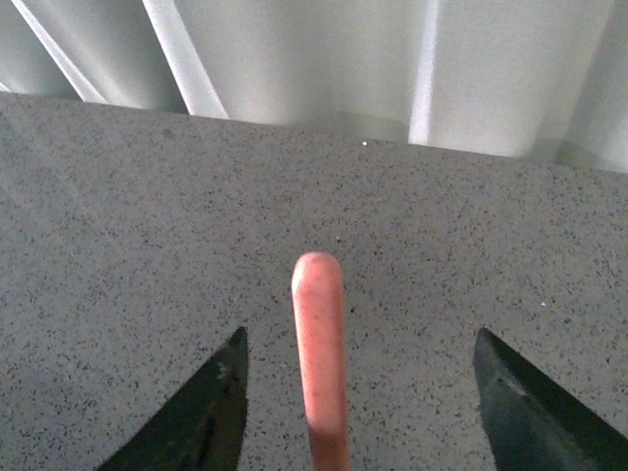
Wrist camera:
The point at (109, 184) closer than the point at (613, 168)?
no
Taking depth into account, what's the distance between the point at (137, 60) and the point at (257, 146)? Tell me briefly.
~13.4 centimeters
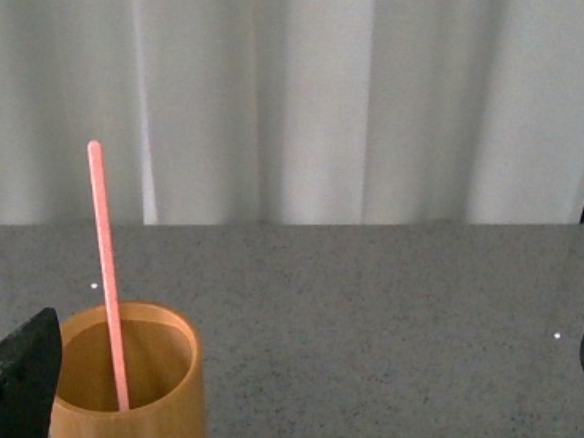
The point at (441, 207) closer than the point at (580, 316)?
no
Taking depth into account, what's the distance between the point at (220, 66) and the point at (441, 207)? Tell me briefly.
~28.3 centimeters
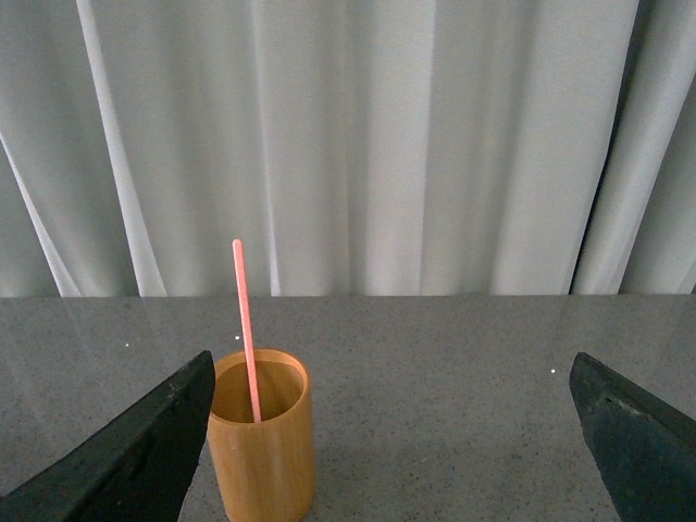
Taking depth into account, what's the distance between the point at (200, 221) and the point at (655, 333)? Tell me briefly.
~64.2 centimeters
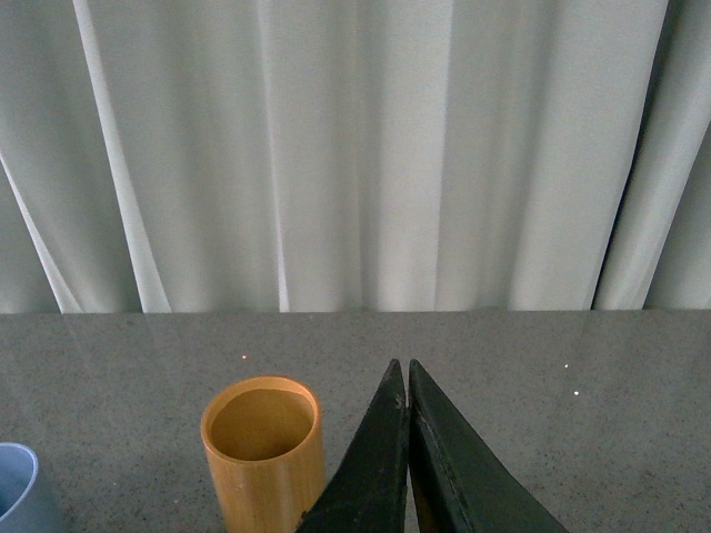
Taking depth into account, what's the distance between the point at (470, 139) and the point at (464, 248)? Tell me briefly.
~14.6 centimeters
